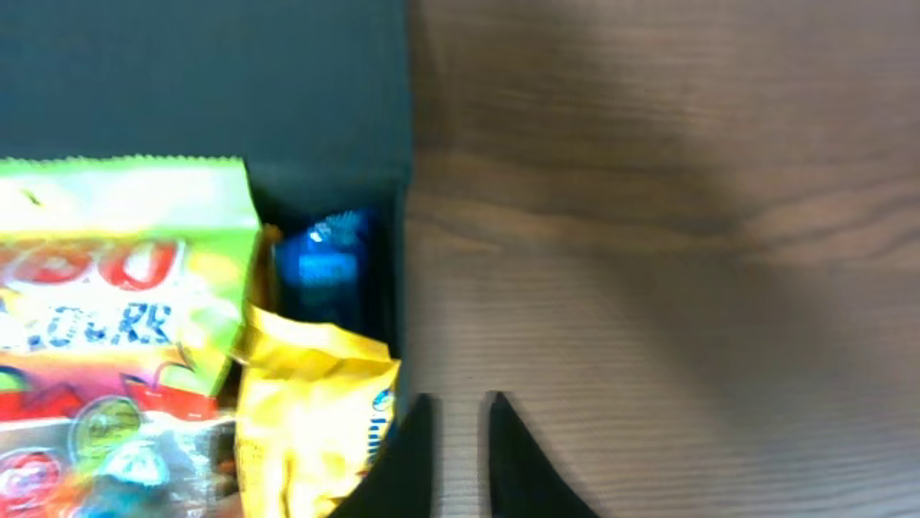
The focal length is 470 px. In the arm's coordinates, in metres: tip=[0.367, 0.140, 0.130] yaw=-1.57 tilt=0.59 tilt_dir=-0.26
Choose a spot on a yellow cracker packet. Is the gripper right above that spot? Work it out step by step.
Yellow cracker packet: at (314, 410)
Where the gripper would land: (409, 367)
Offset right in the image ≈ -0.035 m
Offset up in the image ≈ -0.006 m
Image right, in the arm's axes = (cos(yaw), sin(yaw)) = (cos(-1.57), sin(-1.57)) = (0.001, -1.000)
Image up, in the arm's axes = (-sin(yaw), cos(yaw)) = (1.000, 0.001)
Move = offset right * image right + offset up * image up = -0.035 * (0.001, -1.000) + (-0.006) * (1.000, 0.001) = (-0.006, 0.035) m
New position = tip + move = (0.367, 0.140) + (-0.006, 0.035) = (0.361, 0.175) m
Distance to move = sqrt((-0.006)^2 + 0.035^2) = 0.036 m
Lined up (within 0.02 m)? 0.036 >= 0.02, so no
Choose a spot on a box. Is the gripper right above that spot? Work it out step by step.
Box: at (263, 81)
Where the gripper would land: (409, 367)
Offset right in the image ≈ -0.054 m
Offset up in the image ≈ 0.097 m
Image right, in the arm's axes = (cos(yaw), sin(yaw)) = (cos(-1.57), sin(-1.57)) = (0.001, -1.000)
Image up, in the arm's axes = (-sin(yaw), cos(yaw)) = (1.000, 0.001)
Move = offset right * image right + offset up * image up = -0.054 * (0.001, -1.000) + 0.097 * (1.000, 0.001) = (0.097, 0.054) m
New position = tip + move = (0.367, 0.140) + (0.097, 0.054) = (0.464, 0.194) m
Distance to move = sqrt(0.097^2 + 0.054^2) = 0.111 m
Lined up (within 0.02 m)? 0.111 >= 0.02, so no
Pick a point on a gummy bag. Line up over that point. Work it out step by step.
Gummy bag: at (130, 230)
Where the gripper would land: (409, 367)
Offset right in the image ≈ -0.094 m
Offset up in the image ≈ 0.050 m
Image right, in the arm's axes = (cos(yaw), sin(yaw)) = (cos(-1.57), sin(-1.57)) = (0.001, -1.000)
Image up, in the arm's axes = (-sin(yaw), cos(yaw)) = (1.000, 0.001)
Move = offset right * image right + offset up * image up = -0.094 * (0.001, -1.000) + 0.050 * (1.000, 0.001) = (0.050, 0.094) m
New position = tip + move = (0.367, 0.140) + (0.050, 0.094) = (0.417, 0.234) m
Distance to move = sqrt(0.050^2 + 0.094^2) = 0.106 m
Lined up before the move (within 0.02 m)? 0.106 >= 0.02, so no
